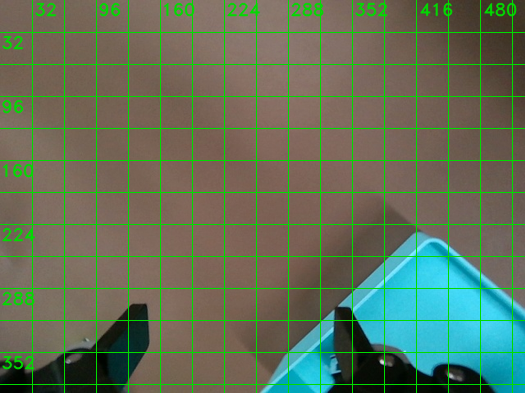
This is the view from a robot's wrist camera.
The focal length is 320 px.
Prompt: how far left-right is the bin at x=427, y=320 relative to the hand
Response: 9.2 in right

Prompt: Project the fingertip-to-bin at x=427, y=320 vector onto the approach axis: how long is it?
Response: 9.7 in

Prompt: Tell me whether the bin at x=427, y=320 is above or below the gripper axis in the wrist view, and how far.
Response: 5.4 in down

